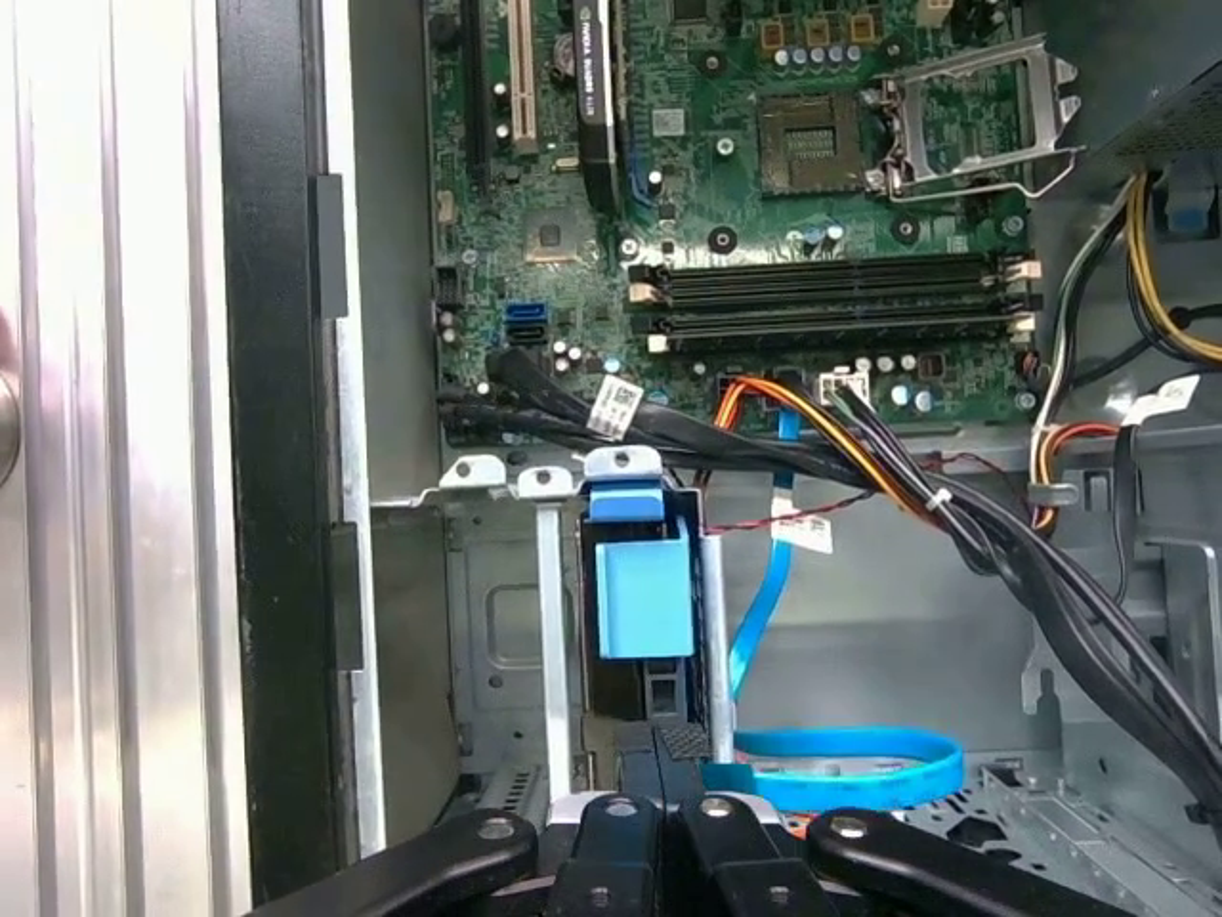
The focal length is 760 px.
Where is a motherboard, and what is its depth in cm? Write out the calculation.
Pixel: (821, 172)
Endpoints: (434, 214), (1026, 214)
Size in pixels = 1026 - 434 = 592 px
True size ~ 24.1 cm
Distance = focal length * true size / size in pixels = 760 * 24.1 / 592 = 30.9 cm
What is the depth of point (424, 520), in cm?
29.6
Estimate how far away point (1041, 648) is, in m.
0.260
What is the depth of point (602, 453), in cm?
17.0
